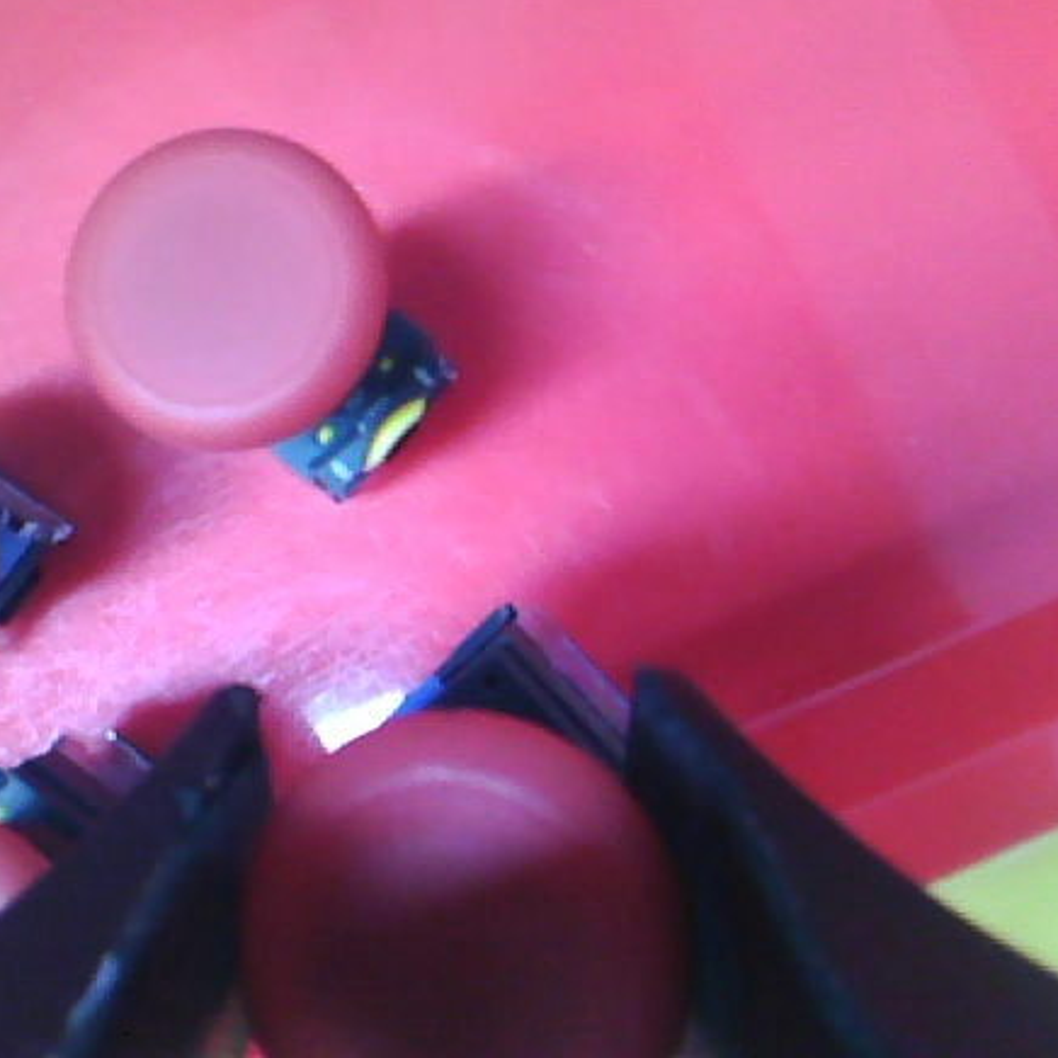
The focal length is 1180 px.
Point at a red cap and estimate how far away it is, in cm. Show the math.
Pixel: (229, 270)
Edge pixels: (69, 288), (387, 288)
Size in pixels = 387 - 69 = 318 px
Real size ≈ 3.8 cm
Distance from the camera = focal length × real size / size in pixels = 1180 × 3.8 / 318 = 14.1 cm
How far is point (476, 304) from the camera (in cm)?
21.4
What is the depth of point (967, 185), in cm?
21.1
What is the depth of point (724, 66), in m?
0.217
